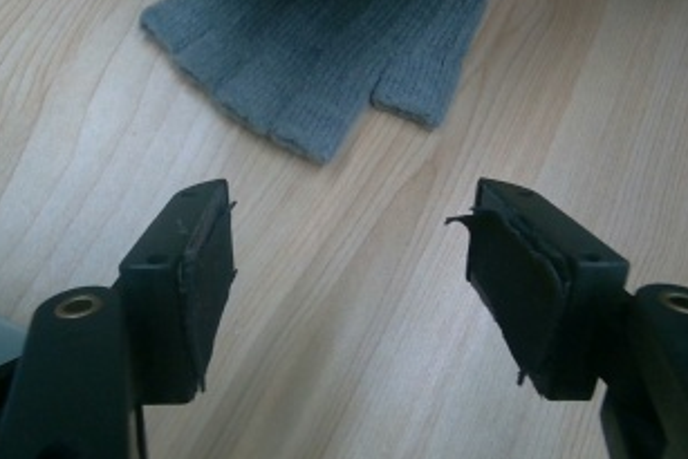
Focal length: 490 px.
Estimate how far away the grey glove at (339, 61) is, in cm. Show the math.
Actual size ~ 11.5 cm
Edge pixels: (171, 61), (462, 61)
Size in pixels = 462 - 171 = 291 px
Depth = focal length * actual size / size in pixels = 490 * 11.5 / 291 = 19.4 cm
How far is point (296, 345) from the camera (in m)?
0.157
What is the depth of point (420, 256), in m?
0.172
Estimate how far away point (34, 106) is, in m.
0.174
